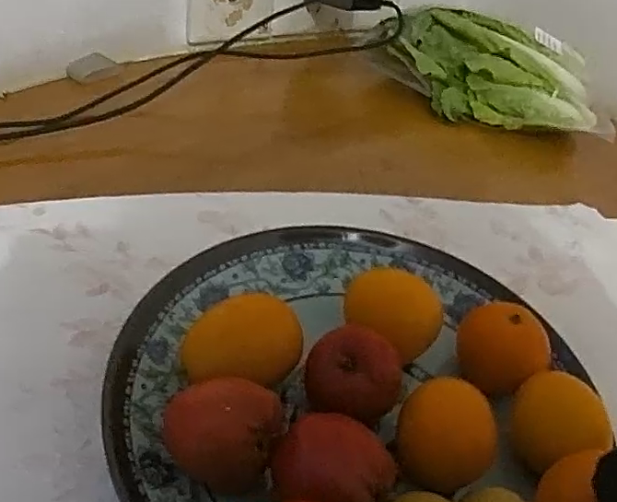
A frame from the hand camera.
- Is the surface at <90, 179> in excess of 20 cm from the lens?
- Yes.
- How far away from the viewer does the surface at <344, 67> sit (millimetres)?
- 500 mm.
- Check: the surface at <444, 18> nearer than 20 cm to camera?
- No.
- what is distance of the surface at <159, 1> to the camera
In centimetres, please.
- 43.5 cm.
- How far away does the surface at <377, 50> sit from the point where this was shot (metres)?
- 0.461 m.
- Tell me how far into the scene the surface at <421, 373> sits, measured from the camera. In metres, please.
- 0.203 m.
